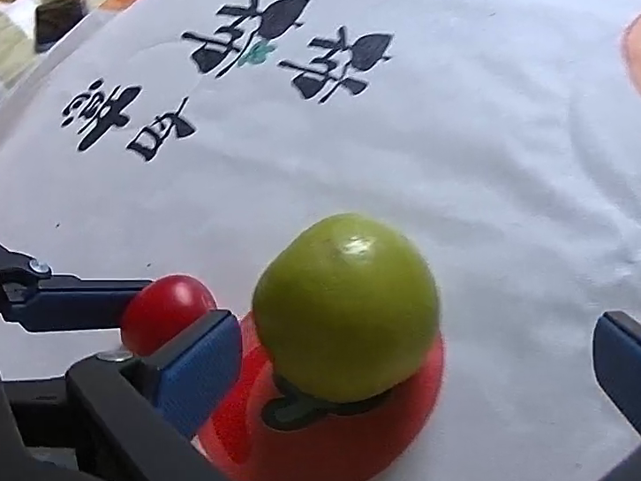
(1) To make the green apple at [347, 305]'s bounding box enclose the tomato at [170, 305] as well, do you extend it on the left or right side?
Solution: left
(2) From the camera's view, which side of the green apple should I push, left or right, to slide it away from the tomato at [170, 305]?
Solution: left
